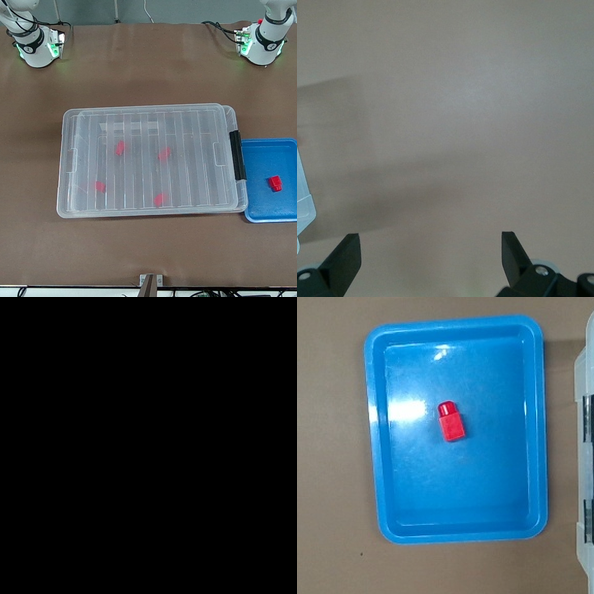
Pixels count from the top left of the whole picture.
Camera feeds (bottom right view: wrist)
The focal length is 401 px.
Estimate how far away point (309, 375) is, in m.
0.623
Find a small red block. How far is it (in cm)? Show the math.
Location: (451, 423)
Edges: (444, 402), (457, 440)
Size in the image = sqrt((457 - 444)^2 + (440 - 402)^2) = 40 px
Physical size ≈ 5.9 cm
Depth = focal length * physical size / size in the image = 401 * 5.9 / 40 = 59.1 cm
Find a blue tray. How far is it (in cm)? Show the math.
Location: (390, 519)
Edges: (451, 320), (467, 541)
Size in the image = sqrt((467 - 451)^2 + (541 - 320)^2) = 222 px
Physical size ≈ 33.0 cm
Depth = focal length * physical size / size in the image = 401 * 33.0 / 222 = 59.6 cm
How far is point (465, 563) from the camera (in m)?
0.662
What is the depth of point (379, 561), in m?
0.666
